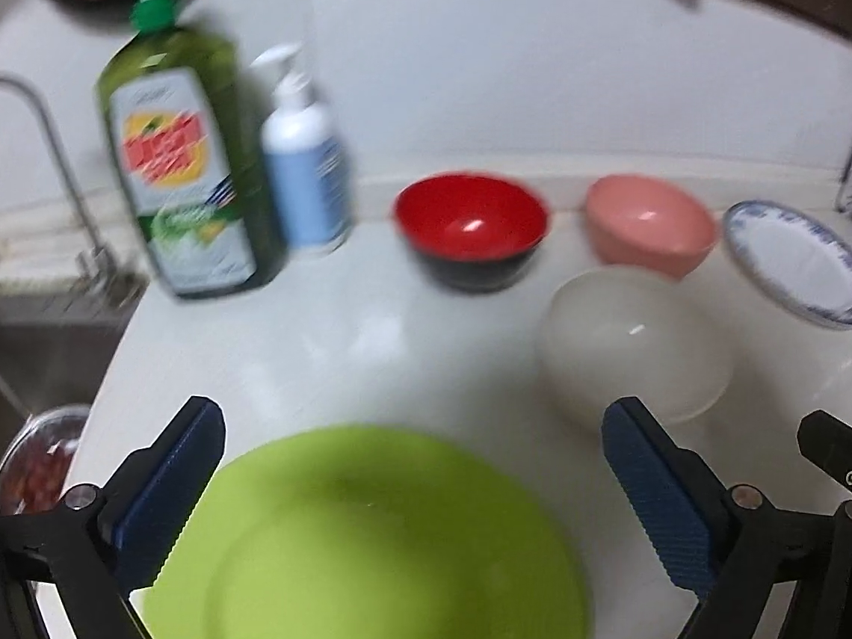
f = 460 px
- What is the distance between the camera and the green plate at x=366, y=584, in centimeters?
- 18.2 cm
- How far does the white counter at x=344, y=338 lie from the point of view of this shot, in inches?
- 12.5 in
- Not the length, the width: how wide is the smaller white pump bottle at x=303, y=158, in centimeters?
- 6.0 cm
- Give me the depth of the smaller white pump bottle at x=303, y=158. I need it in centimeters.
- 32.6 cm
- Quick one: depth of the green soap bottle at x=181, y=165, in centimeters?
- 27.1 cm
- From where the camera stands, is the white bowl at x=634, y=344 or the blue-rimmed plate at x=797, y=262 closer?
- the white bowl
